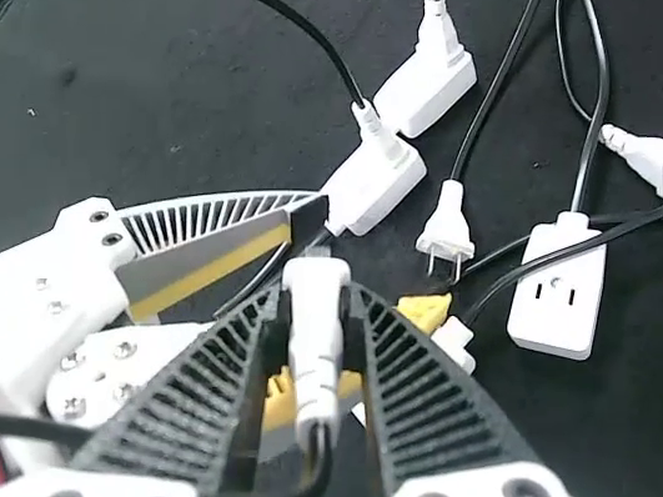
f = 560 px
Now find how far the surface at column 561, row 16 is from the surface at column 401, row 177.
Best guess: 0.117 m.

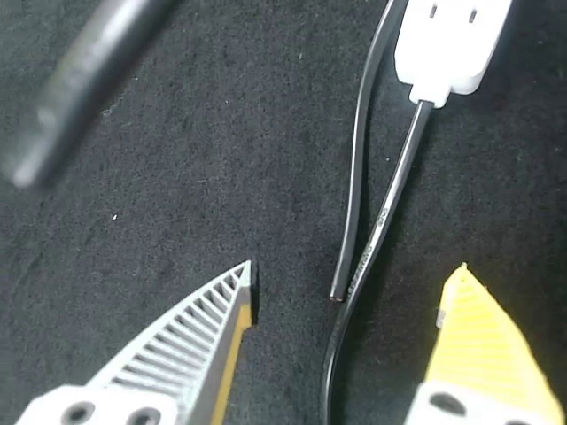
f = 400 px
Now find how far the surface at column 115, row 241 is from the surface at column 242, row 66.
Best guess: 0.090 m.

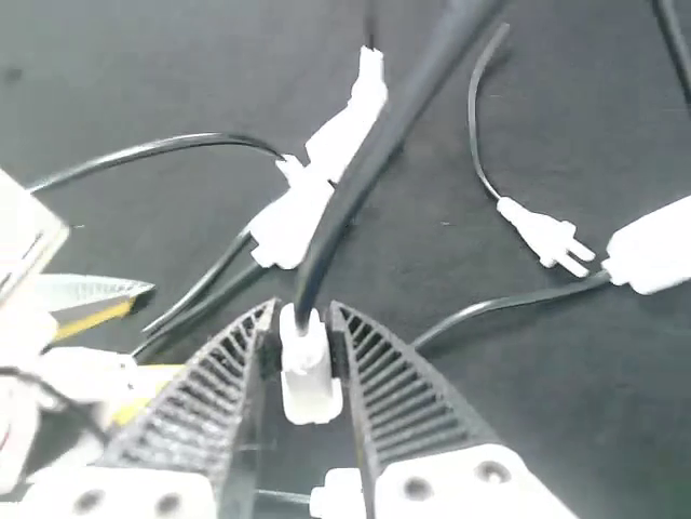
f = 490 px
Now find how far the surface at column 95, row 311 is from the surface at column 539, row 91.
Best guess: 0.262 m.

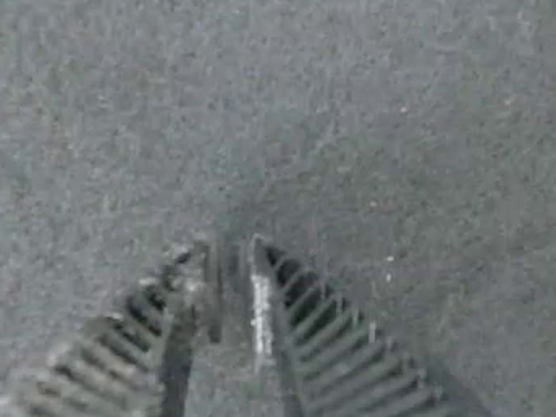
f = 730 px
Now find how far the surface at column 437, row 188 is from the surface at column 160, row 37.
Best guess: 0.055 m.

